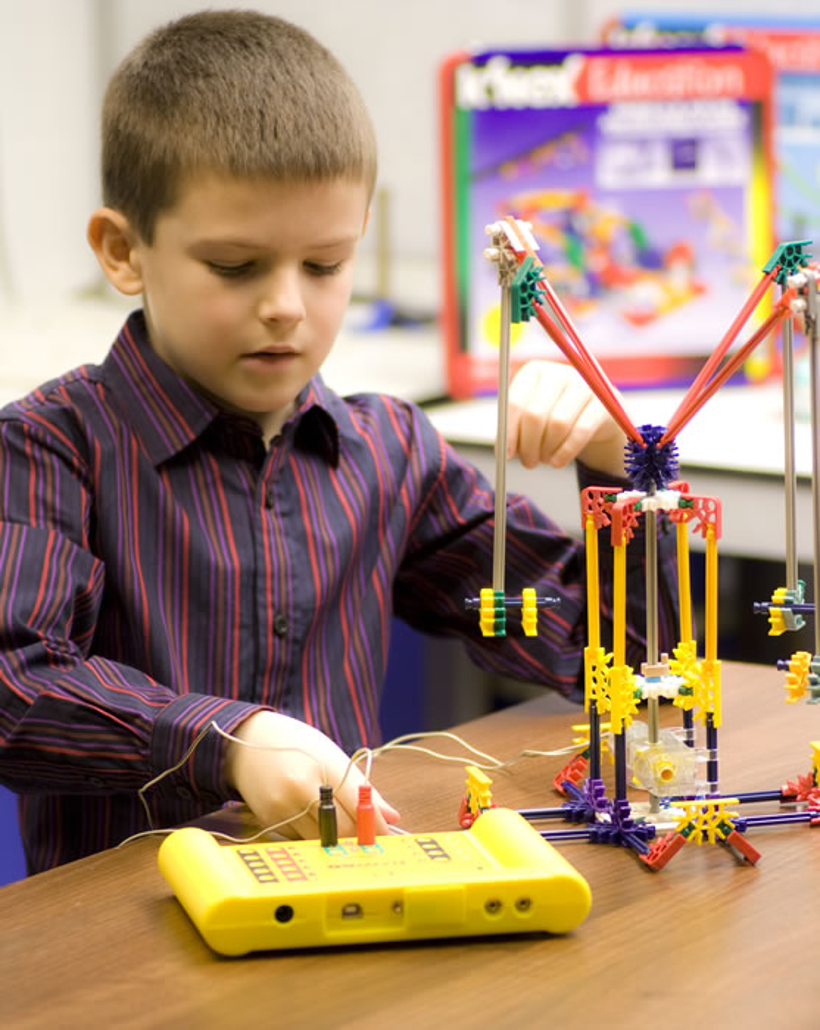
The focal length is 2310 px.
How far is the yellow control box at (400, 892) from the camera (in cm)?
130.2
